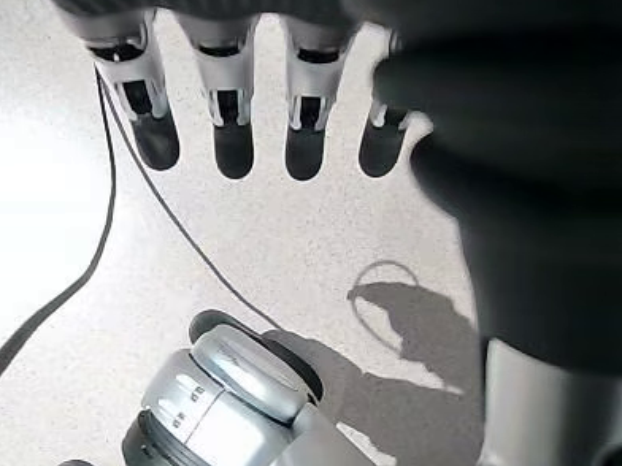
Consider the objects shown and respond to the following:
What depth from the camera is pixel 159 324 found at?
582 mm

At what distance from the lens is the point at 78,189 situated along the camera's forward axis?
577 millimetres

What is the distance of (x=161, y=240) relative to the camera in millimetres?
595

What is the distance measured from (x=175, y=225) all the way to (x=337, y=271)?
9.46 inches

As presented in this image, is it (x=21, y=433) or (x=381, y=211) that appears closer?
(x=21, y=433)

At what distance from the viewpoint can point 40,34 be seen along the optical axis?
589 mm

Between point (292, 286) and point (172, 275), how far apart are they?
17.7cm

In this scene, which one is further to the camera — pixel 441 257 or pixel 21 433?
pixel 441 257

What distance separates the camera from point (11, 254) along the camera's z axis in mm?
552

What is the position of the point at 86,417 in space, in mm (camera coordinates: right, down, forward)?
(-274, 224, 545)

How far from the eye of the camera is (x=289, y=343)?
67.5cm

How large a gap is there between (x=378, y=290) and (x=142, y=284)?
33.5cm

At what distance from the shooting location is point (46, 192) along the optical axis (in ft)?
1.866

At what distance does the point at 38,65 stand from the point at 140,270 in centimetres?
26.5

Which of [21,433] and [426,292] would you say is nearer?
[21,433]

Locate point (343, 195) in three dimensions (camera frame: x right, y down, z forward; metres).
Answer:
(0.044, -0.052, 0.725)

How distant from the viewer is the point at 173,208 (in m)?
0.636

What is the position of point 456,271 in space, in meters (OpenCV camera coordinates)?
(0.211, 0.060, 0.742)

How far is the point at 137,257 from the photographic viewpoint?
1.919 feet

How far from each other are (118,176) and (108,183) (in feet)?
0.047

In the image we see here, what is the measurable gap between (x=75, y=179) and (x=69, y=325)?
0.177 meters
